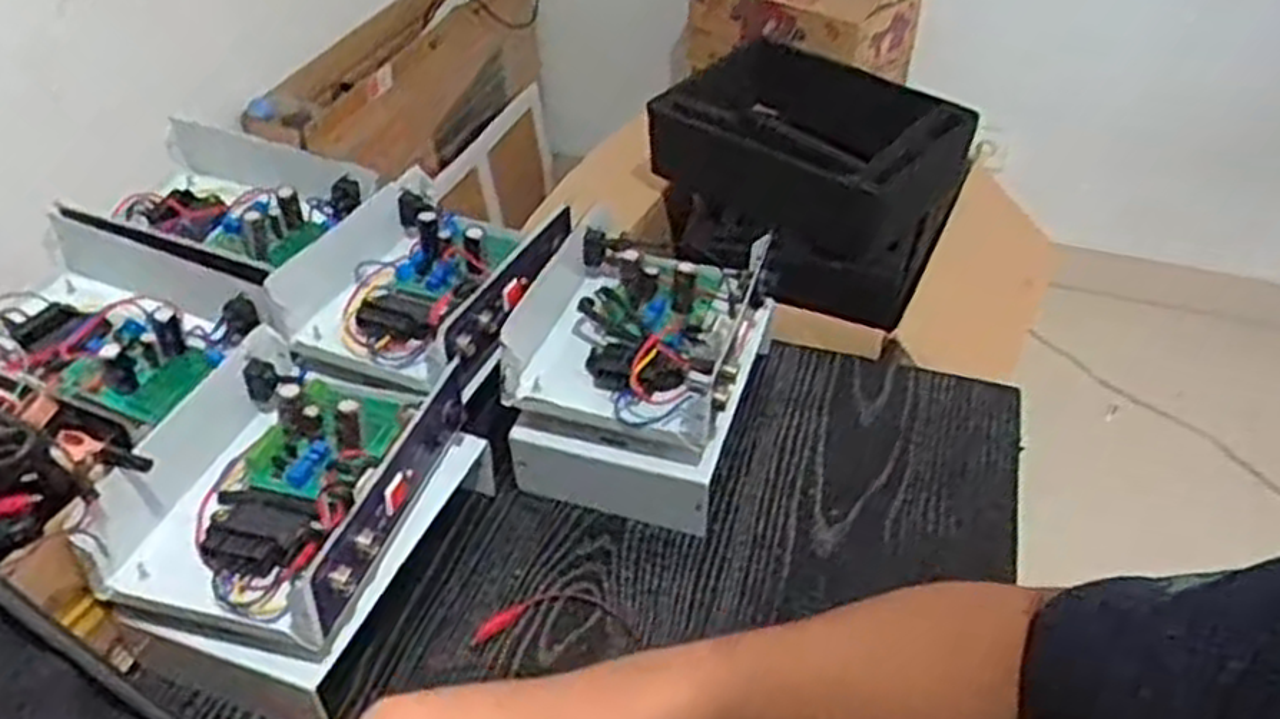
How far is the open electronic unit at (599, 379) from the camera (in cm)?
76.5
